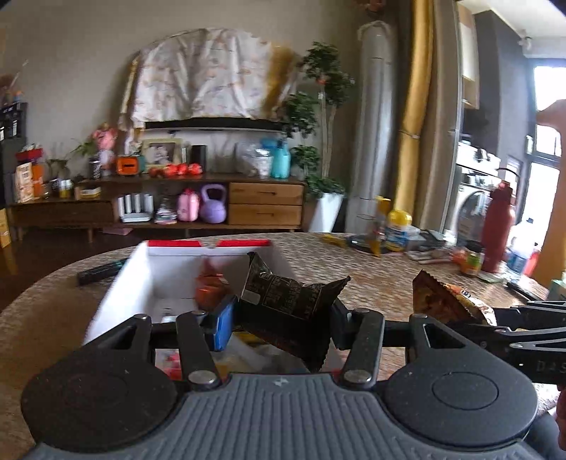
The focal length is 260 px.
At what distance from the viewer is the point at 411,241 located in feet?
2.25

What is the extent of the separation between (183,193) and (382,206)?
1422 millimetres

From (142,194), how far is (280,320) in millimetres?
1895

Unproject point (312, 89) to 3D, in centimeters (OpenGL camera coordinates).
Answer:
(22.6, 104.6, -169.2)

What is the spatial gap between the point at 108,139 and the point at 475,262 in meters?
2.21

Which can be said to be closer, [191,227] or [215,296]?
[215,296]

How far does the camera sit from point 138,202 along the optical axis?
5.649 ft

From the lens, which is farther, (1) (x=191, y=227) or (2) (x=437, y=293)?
(1) (x=191, y=227)

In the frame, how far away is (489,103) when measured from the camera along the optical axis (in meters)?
1.62

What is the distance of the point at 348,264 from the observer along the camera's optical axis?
59.9 centimetres

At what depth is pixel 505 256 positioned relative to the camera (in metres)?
0.56

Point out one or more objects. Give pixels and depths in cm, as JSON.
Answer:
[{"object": "yellow-lidded jar", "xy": [398, 230], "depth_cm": 66.2}, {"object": "black snack packet", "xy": [290, 301], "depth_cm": 13.4}, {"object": "sideboard", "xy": [212, 205], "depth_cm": 170.1}, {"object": "dark remote", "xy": [99, 272], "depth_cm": 42.8}, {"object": "open red-and-white box", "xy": [149, 272], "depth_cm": 38.6}, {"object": "small jar", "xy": [472, 258], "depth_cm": 54.6}]

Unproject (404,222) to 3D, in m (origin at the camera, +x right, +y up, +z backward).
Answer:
(0.330, 0.037, -0.656)

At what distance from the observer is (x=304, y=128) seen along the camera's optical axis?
68.07 inches

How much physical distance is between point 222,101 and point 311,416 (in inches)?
73.98

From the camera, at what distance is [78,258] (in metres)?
1.37

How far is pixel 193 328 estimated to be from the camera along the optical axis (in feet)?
0.29

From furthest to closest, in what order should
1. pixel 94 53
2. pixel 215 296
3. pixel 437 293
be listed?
pixel 94 53 > pixel 215 296 > pixel 437 293
